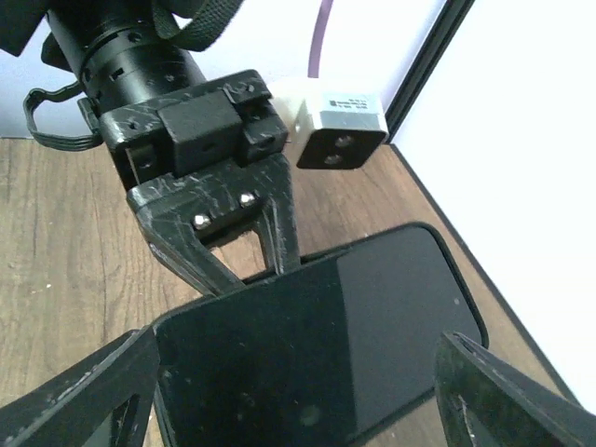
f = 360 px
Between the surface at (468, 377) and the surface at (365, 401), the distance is 81 millimetres.
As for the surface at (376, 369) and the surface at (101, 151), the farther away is the surface at (101, 151).
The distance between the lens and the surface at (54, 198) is 434 millimetres.
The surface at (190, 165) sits 145 millimetres from the camera.
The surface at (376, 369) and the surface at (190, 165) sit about 113 millimetres from each other.
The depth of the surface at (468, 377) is 74 millimetres.
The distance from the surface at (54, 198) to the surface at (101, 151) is 102 millimetres.
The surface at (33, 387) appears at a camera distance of 310 millimetres.
